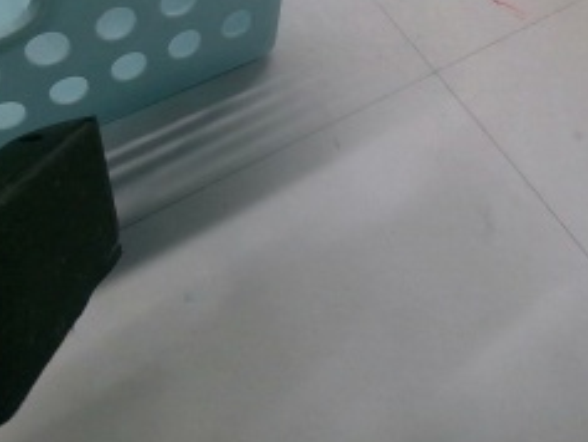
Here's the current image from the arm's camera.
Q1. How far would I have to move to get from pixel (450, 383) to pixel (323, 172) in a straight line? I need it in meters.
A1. Just about 0.064 m.

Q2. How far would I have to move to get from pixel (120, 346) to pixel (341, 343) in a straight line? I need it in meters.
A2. Just about 0.052 m.

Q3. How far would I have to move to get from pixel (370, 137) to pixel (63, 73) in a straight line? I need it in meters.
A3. Just about 0.082 m.

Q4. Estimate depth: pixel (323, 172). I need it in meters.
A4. Roughly 0.150 m from the viewpoint.

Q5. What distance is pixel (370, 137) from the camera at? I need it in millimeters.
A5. Looks like 156 mm.

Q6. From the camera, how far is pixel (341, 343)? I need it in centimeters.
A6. Maybe 13.3 cm.

